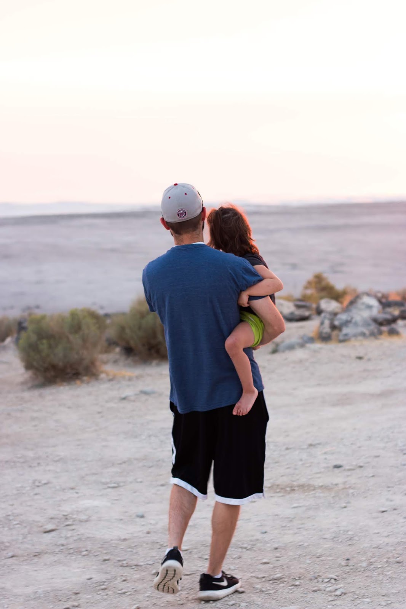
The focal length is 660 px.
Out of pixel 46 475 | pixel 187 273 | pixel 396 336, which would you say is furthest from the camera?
pixel 396 336

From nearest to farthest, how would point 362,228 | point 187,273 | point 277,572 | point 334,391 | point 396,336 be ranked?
point 187,273 < point 277,572 < point 334,391 < point 396,336 < point 362,228

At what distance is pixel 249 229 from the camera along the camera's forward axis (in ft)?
9.89

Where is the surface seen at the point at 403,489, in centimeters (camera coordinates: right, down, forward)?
(137, 126, 453)

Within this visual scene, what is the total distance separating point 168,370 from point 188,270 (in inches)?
293

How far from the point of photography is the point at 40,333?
9812 mm

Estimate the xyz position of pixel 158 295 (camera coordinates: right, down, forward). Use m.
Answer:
(-0.20, -0.04, 2.94)

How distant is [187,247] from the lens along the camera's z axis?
2.88 meters

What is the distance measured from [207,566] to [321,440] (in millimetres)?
2675

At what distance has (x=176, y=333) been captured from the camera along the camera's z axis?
9.67ft

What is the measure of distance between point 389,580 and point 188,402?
134 cm

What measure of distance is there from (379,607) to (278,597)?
1.60 feet

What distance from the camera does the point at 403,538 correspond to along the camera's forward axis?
369 cm

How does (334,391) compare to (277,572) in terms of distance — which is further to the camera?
(334,391)

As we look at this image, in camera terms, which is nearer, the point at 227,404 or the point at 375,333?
the point at 227,404

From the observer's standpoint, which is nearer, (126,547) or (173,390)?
(173,390)

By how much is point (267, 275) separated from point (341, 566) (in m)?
1.64

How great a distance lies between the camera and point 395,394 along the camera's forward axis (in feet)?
24.0

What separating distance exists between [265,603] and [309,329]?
9.06 m

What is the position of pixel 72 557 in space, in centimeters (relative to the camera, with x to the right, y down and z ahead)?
(-77, 149, 390)

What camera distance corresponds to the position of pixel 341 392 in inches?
304

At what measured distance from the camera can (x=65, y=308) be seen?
88.1ft

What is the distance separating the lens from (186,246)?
288cm
